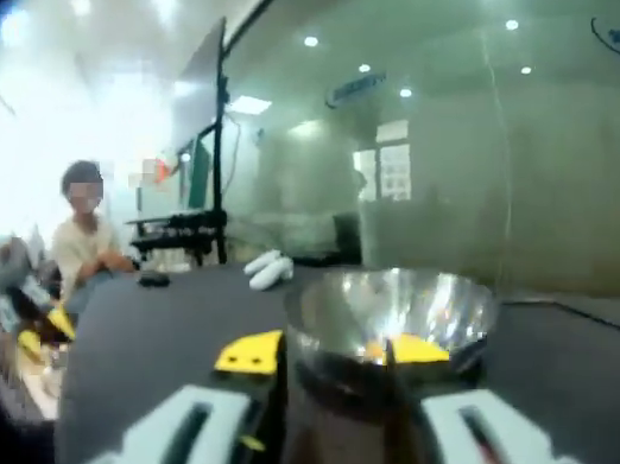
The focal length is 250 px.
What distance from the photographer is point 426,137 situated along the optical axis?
1.667 ft

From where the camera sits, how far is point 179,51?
2.064m

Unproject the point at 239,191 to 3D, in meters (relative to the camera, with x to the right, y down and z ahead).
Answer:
(-0.416, -0.231, 1.409)

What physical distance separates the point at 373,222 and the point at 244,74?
1236 mm

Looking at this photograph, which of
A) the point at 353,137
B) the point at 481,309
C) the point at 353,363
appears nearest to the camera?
the point at 353,363

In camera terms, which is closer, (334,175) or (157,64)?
(334,175)

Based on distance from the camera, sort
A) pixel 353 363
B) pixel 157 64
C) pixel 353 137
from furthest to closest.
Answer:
pixel 157 64 > pixel 353 137 > pixel 353 363

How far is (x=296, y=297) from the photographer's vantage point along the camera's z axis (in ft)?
0.842

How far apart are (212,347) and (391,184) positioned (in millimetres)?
550

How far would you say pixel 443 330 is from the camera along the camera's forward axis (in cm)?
21.6

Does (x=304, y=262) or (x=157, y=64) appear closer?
(x=304, y=262)

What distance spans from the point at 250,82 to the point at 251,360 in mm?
1466

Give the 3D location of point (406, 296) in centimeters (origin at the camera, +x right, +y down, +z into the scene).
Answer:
(11.4, 7.8, 27.5)

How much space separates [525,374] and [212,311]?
47.7cm

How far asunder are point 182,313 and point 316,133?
27.52 inches

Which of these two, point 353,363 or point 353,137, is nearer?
point 353,363

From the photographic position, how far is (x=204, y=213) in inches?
35.23

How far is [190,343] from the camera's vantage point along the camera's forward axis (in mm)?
300

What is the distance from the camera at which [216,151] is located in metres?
0.894

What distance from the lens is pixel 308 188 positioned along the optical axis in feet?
2.951

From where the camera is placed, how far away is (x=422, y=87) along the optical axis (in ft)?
1.595

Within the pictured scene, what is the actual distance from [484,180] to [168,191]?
3420 mm

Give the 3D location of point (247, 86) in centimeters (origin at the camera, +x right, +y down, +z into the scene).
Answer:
(-37.8, -82.6, 122.5)
